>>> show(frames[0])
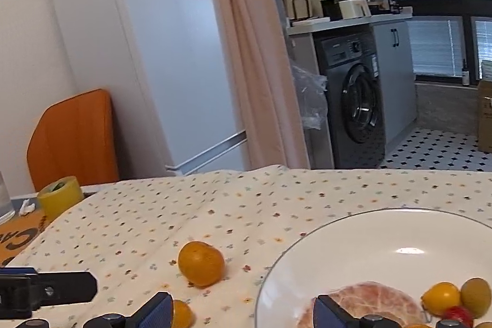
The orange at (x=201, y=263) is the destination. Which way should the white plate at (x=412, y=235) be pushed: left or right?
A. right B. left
B
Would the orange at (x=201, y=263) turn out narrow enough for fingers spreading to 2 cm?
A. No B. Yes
A
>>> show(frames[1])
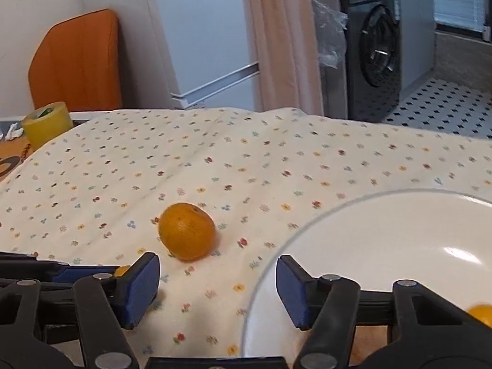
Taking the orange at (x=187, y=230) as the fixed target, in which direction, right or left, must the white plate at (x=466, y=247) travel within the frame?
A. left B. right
A
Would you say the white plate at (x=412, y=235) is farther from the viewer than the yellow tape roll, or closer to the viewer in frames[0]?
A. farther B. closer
B
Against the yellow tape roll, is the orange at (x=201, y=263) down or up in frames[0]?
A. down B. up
A
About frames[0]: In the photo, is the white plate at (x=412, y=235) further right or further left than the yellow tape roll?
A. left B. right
B
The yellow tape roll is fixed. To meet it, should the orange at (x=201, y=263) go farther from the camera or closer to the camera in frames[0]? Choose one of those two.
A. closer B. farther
B
